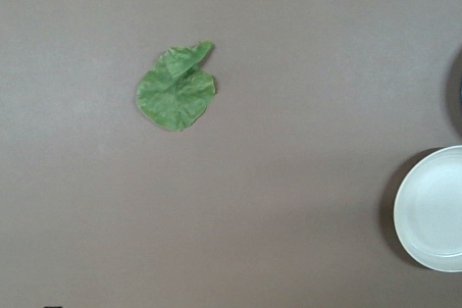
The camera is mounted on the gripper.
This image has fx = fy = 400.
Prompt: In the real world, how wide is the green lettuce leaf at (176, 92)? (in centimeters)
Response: Probably around 9.6 centimeters.

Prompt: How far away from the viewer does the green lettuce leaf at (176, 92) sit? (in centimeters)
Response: The depth is 59.2 centimeters.

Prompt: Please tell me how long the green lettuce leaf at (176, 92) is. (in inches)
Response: It's 5.5 inches long.

